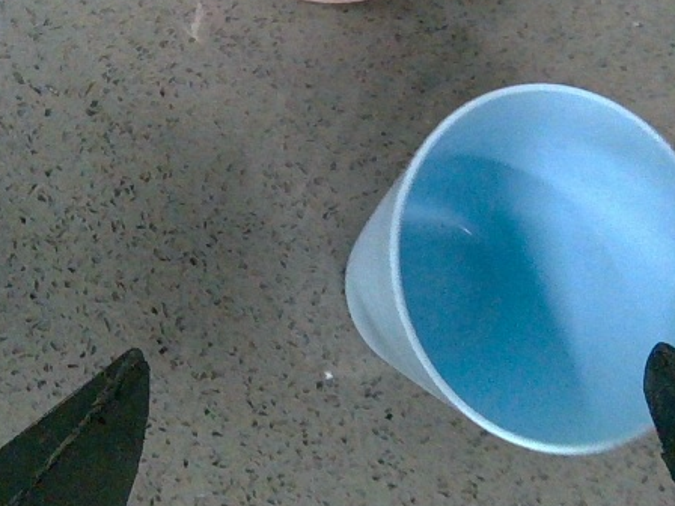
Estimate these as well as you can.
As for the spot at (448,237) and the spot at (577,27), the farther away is the spot at (577,27).
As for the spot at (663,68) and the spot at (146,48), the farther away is the spot at (663,68).
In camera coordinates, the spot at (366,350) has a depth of 19.4 centimetres.
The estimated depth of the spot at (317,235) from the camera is 19.7 centimetres.
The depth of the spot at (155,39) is 19.5 centimetres.
